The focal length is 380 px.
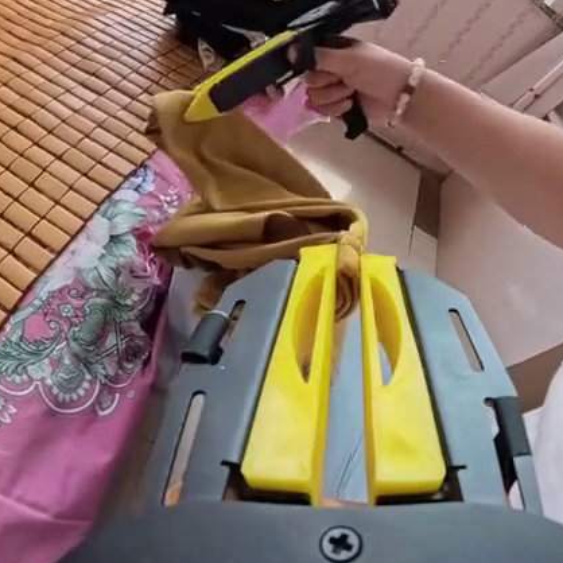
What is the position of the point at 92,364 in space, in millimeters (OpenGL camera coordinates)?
(-169, -74, -317)

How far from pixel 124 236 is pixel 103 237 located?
2.1 centimetres

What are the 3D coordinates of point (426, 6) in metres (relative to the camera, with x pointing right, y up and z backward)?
(0.465, 0.958, -1.032)

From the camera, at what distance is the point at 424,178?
1.620 metres

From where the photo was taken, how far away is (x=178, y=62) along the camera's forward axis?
50.7 centimetres

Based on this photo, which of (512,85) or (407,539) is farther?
(512,85)

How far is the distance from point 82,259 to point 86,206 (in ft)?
0.190

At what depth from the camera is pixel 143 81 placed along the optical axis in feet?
1.516

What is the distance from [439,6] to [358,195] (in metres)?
0.770

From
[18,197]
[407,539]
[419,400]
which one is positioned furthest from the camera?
[18,197]

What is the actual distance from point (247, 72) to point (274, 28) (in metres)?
0.310

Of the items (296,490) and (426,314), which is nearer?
(296,490)

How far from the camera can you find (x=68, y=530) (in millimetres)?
253

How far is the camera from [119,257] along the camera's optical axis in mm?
345

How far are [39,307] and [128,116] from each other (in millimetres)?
256

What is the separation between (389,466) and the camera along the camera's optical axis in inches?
2.50

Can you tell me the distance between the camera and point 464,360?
0.256 ft

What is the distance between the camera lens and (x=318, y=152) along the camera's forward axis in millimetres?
1437

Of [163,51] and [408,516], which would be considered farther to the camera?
[163,51]

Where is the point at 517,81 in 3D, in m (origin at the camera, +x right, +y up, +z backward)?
(0.793, 0.691, -1.017)

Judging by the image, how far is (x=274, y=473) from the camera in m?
0.065

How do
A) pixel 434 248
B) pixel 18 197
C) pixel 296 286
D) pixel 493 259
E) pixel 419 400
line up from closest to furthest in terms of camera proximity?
pixel 419 400 → pixel 296 286 → pixel 18 197 → pixel 493 259 → pixel 434 248
